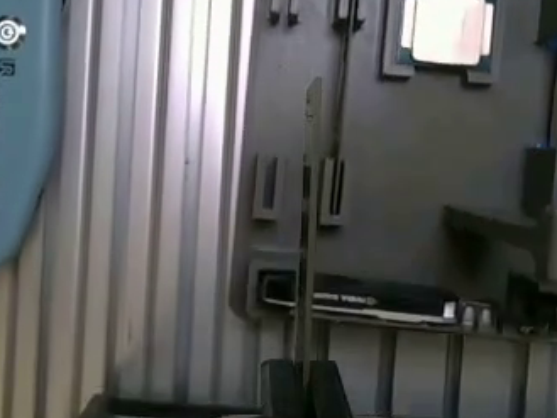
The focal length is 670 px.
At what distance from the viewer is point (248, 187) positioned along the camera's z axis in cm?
37.9

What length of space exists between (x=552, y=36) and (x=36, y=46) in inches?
10.87

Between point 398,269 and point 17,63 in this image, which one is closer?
point 17,63

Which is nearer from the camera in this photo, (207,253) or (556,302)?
(556,302)

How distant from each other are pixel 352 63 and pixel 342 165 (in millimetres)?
60

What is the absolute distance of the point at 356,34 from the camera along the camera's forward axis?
1.229ft

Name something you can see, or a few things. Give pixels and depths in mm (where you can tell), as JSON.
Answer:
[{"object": "grey tray", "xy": [385, 188], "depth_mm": 382}, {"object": "ram", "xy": [310, 209]}]

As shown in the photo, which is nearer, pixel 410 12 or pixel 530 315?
pixel 530 315

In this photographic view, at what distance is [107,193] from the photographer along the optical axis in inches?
14.95

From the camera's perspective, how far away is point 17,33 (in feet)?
1.086

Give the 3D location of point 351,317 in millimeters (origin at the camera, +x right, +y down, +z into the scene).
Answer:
(33, 50, 312)

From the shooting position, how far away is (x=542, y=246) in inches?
10.13

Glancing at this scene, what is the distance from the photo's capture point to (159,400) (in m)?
0.389

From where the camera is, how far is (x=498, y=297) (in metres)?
0.390

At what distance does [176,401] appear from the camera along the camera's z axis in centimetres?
38.9

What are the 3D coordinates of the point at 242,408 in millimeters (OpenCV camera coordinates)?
(-21, 114, 388)

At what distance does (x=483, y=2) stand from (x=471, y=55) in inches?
1.16

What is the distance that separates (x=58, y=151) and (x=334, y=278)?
0.172 metres
